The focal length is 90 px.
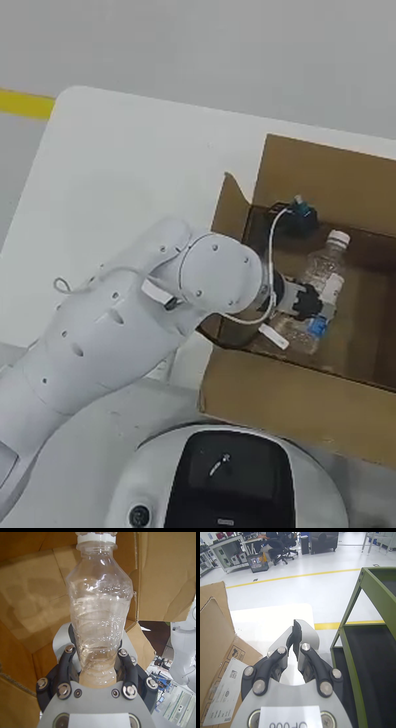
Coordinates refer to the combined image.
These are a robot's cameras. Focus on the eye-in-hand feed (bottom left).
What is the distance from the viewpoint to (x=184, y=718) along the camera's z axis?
115.14 inches

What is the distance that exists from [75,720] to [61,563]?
30.2 centimetres

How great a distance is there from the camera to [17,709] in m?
0.098

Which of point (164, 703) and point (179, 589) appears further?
point (164, 703)

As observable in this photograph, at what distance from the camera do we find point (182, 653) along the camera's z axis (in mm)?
352

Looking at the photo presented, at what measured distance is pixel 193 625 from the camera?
0.906ft

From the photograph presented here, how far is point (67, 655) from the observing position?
0.086m

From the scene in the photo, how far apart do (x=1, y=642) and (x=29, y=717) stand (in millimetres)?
126

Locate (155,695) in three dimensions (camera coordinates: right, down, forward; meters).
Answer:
(0.043, 0.049, 0.062)

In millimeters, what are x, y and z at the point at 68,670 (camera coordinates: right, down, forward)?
(-25, 34, 74)

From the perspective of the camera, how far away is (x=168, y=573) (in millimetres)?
176

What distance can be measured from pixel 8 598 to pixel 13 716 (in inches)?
8.74

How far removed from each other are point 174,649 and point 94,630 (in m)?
0.458

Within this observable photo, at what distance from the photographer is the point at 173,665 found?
420 millimetres

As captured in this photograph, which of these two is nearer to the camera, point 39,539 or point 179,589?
point 39,539

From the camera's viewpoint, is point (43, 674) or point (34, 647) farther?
point (34, 647)

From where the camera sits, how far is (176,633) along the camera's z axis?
0.334 metres
